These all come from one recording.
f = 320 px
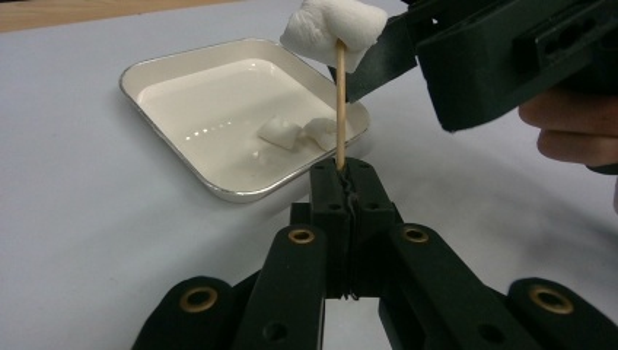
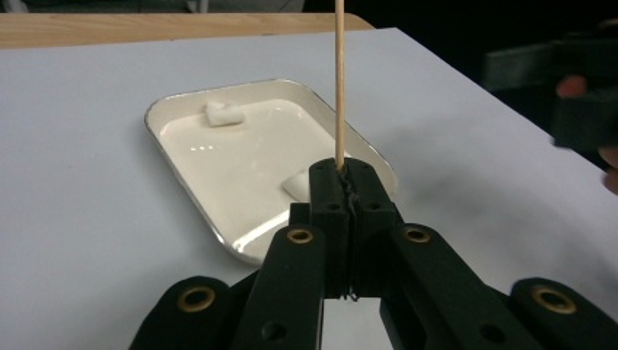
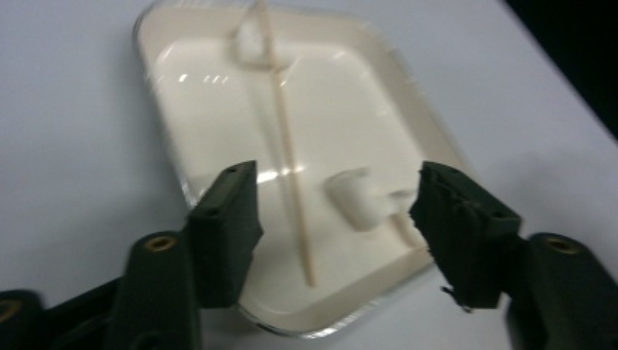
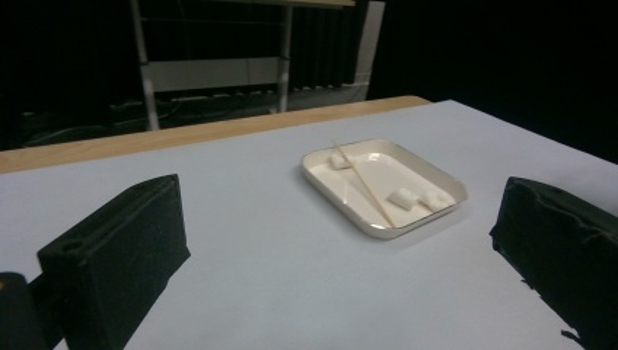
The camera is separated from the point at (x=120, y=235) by 6.3 centimeters.
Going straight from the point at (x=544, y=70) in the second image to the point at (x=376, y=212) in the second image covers 20.6 centimeters.
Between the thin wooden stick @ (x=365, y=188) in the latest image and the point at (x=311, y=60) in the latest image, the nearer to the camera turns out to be the thin wooden stick @ (x=365, y=188) in the latest image.
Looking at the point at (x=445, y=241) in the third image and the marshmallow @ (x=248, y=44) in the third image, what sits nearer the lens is the point at (x=445, y=241) in the third image.
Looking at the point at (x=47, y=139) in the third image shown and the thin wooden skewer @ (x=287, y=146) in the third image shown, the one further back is the thin wooden skewer @ (x=287, y=146) in the third image shown.
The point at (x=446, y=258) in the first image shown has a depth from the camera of 6.5 centimeters.
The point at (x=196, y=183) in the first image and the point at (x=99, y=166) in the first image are 5.9 centimeters apart.
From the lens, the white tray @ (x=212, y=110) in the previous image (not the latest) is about 14.4 centimeters away.
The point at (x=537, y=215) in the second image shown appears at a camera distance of 30.4 centimeters.
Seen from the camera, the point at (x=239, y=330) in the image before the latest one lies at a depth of 10.9 centimeters.
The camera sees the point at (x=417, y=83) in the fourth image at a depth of 119.9 centimeters.
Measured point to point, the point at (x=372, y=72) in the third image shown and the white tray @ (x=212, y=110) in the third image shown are 11.5 centimeters apart.
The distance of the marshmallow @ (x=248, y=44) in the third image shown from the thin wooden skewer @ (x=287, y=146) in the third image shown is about 6.6 centimeters.
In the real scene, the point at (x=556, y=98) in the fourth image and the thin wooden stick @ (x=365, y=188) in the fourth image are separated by 76.7 centimeters, point to point.
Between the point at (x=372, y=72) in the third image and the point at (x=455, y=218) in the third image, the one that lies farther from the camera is the point at (x=372, y=72) in the third image.
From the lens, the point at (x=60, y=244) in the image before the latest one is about 9.9 centimeters away.
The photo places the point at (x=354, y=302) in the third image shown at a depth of 11.6 centimeters.
